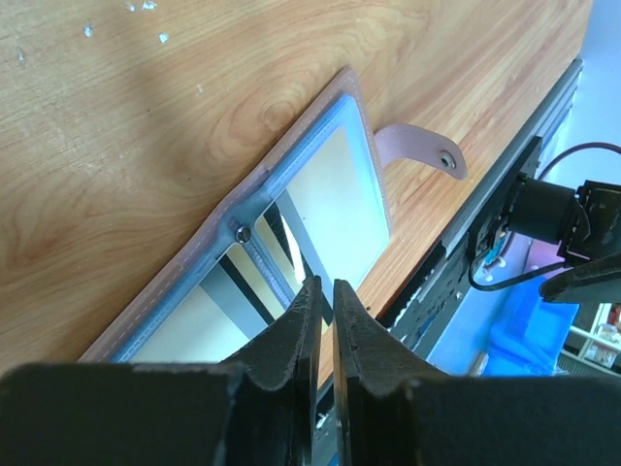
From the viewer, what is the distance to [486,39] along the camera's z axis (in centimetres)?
27.0

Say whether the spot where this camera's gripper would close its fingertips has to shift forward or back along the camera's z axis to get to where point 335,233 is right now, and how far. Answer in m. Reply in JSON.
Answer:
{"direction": "forward", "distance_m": 0.035}

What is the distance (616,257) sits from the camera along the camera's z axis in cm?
12.2

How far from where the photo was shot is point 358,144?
176mm

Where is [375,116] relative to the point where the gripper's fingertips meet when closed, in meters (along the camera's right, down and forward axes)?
(0.024, -0.073, 0.044)

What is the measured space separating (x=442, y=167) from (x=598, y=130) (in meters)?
0.62

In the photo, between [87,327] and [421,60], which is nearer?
[87,327]

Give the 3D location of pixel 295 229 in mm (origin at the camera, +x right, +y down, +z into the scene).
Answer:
(-5, -1, 159)

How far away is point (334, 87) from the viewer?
0.525 feet

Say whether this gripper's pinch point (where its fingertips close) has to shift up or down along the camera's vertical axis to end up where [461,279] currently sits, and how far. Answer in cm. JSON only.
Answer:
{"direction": "down", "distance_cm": 2.7}

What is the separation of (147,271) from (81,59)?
5.8 centimetres

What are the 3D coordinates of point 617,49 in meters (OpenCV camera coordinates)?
(0.431, -0.257, 0.563)

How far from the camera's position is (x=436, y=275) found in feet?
1.18

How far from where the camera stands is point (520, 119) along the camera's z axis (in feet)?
1.35

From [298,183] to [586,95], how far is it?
2.190ft

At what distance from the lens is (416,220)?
10.95 inches

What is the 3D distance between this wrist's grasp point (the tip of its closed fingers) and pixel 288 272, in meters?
0.02

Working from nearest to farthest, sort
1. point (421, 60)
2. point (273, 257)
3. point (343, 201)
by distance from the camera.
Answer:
point (273, 257) → point (343, 201) → point (421, 60)

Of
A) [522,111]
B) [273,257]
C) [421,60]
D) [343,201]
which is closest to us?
[273,257]

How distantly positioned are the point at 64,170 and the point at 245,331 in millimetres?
84

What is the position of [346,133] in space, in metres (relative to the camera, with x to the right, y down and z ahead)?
(0.015, -0.040, 0.167)

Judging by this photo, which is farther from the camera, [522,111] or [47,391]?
[522,111]

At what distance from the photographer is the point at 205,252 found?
129 mm

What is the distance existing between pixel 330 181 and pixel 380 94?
0.178ft

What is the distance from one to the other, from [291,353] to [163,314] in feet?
0.19

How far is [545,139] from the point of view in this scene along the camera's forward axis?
1.850ft

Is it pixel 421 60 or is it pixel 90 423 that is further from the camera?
pixel 421 60
